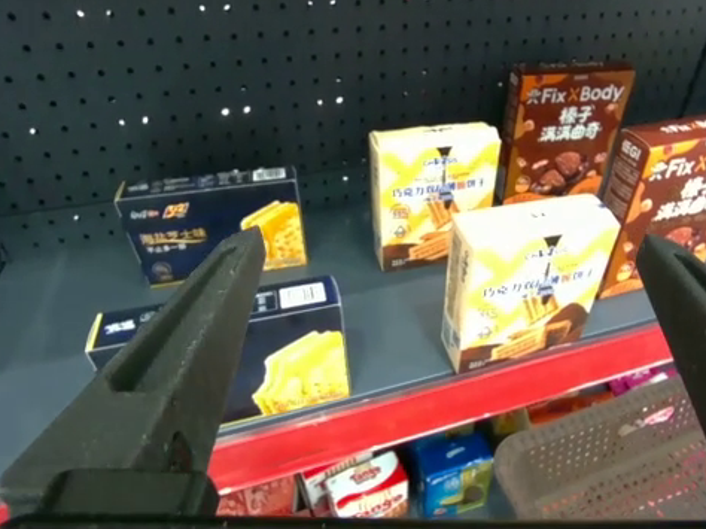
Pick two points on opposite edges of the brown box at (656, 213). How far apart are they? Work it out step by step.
True size ≈ 19.9 cm
Edges: (616, 294), (705, 115)
Size in pixels = √((705 - 616)² + (294 - 115)²) = 200 px
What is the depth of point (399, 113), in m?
0.59
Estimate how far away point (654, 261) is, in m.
0.12
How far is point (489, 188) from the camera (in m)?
0.54
